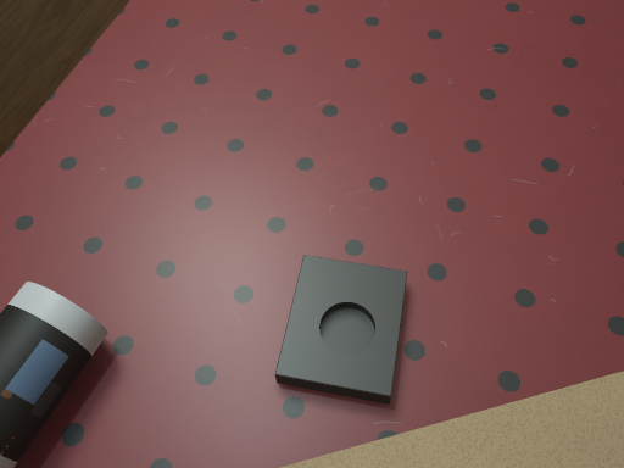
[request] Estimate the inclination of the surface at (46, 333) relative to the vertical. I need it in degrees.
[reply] 58
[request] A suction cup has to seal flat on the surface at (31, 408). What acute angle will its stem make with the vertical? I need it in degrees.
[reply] 69
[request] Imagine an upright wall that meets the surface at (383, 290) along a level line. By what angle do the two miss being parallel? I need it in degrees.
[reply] 90
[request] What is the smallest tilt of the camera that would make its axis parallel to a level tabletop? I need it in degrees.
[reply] 58
